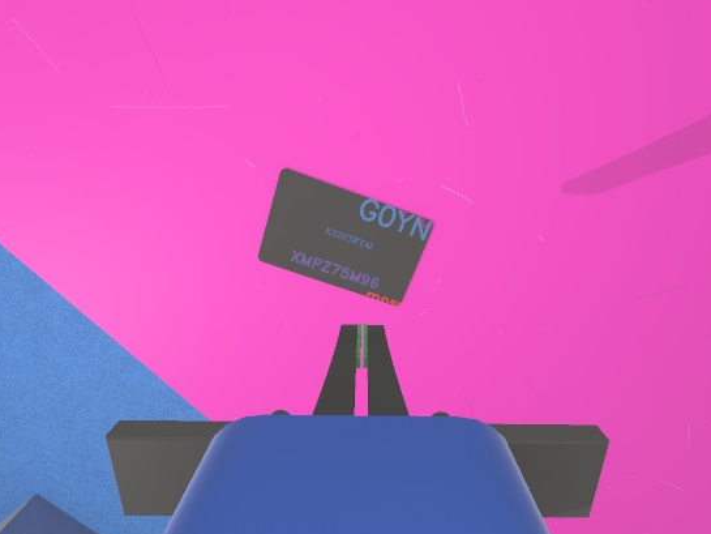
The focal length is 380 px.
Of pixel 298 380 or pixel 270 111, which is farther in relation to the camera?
pixel 298 380

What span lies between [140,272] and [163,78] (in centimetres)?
10.5

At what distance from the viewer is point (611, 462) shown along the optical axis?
254mm

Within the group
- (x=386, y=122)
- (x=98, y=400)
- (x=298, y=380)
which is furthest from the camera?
(x=98, y=400)

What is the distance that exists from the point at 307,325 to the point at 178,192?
0.102 meters

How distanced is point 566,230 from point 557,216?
0.010 m

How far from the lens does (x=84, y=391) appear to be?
115.4cm

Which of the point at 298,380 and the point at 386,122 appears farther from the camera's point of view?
the point at 298,380

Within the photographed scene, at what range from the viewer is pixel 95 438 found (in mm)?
1213

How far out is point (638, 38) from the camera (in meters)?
0.171

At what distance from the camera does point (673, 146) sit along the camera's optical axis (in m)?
0.185

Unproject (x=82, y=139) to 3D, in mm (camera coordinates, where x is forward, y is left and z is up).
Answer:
(200, 138, 65)

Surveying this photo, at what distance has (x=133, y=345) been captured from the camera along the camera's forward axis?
24.0cm

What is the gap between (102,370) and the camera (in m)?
1.125

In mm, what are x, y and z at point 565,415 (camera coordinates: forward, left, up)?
(242, -138, -98)

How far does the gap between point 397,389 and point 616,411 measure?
8.50 inches

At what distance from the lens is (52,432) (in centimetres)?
121.4

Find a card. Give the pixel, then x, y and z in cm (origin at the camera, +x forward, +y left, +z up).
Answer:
(342, 238), at (20.9, 0.7, 1.6)
